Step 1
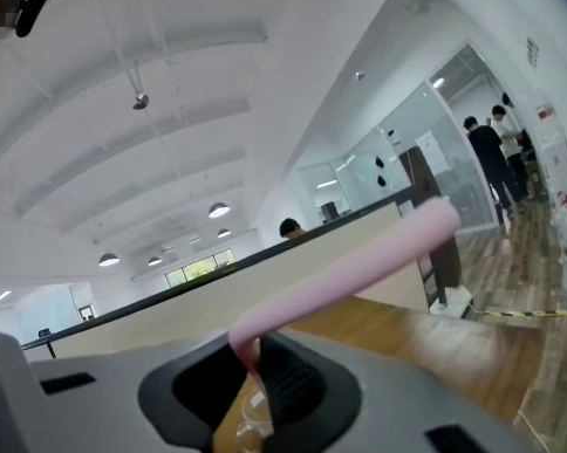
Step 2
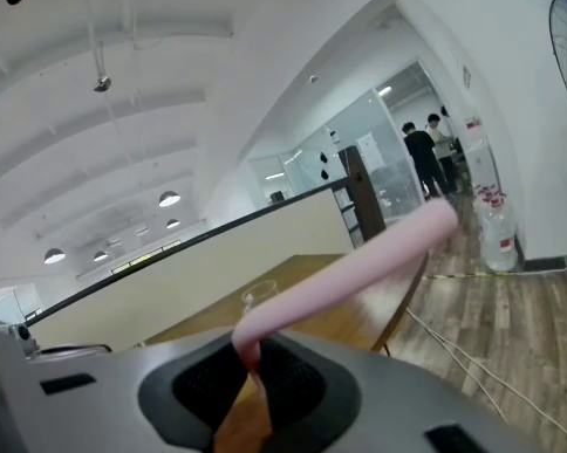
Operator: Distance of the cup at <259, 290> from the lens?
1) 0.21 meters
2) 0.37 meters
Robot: 2
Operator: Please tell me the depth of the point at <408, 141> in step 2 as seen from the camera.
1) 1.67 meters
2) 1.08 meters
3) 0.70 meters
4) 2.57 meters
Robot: 4
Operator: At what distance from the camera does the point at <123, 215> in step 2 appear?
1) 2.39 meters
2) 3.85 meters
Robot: 2
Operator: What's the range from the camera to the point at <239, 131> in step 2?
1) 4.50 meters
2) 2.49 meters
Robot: 2
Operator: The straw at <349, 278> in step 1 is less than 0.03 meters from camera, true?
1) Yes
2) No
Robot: 2
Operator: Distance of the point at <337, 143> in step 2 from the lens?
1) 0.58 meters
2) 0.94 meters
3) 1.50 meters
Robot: 3
